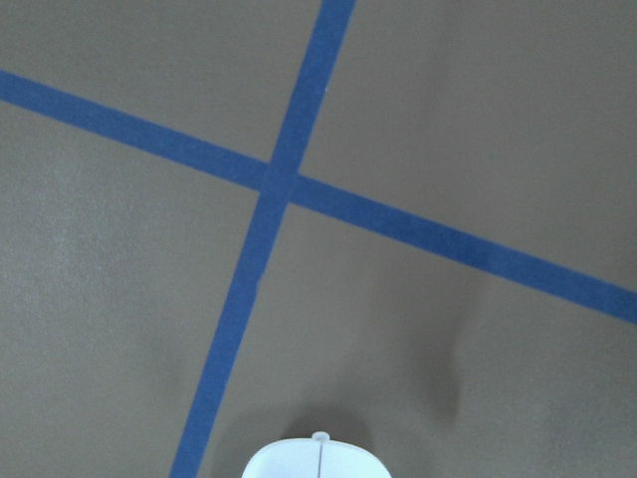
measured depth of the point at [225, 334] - 17.5 cm
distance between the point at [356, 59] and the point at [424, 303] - 8.9 cm
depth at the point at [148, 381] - 18.1 cm
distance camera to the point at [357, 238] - 16.6 cm
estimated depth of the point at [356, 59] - 15.8 cm
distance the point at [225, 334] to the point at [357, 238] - 6.2 cm
